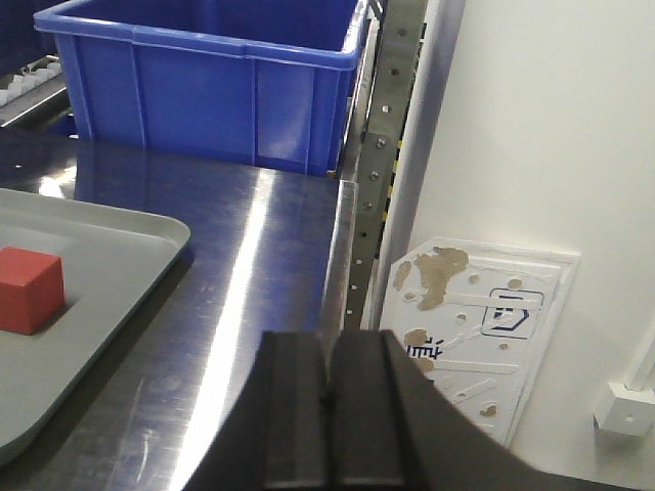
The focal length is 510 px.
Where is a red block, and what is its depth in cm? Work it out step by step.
Position in the image: (31, 275)
Opposite edges: (32, 251), (32, 333)
Span in the image = 333 - 251 = 82 px
True span ≈ 4.8 cm
Distance from the camera = focal length · true span / span in the image = 510 · 4.8 / 82 = 29.9 cm
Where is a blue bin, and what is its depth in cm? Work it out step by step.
Position in the image: (235, 81)
Opposite edges: (69, 87), (350, 87)
Span in the image = 350 - 69 = 281 px
True span ≈ 32.2 cm
Distance from the camera = focal length · true span / span in the image = 510 · 32.2 / 281 = 58.4 cm
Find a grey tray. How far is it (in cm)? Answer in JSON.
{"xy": [117, 251], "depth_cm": 38.5}
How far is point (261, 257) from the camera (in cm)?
41.3
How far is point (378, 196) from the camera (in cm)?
73.2
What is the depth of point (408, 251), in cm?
88.7
